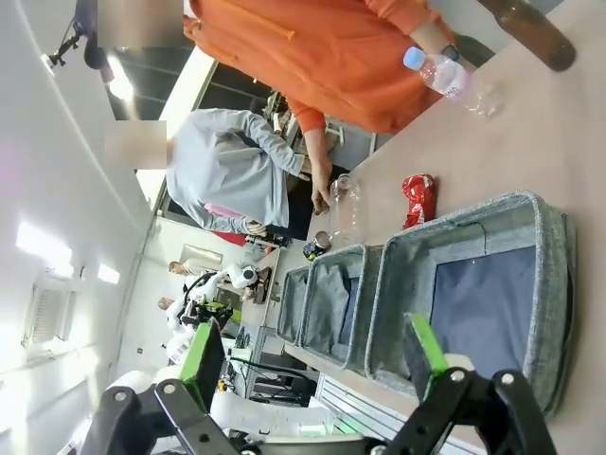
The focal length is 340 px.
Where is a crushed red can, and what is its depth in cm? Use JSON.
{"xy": [418, 187], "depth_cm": 57.8}
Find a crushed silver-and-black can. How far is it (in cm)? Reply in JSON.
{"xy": [320, 242], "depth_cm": 102.9}
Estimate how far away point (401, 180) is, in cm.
71.5
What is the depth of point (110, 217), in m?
3.66
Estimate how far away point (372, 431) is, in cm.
76.7
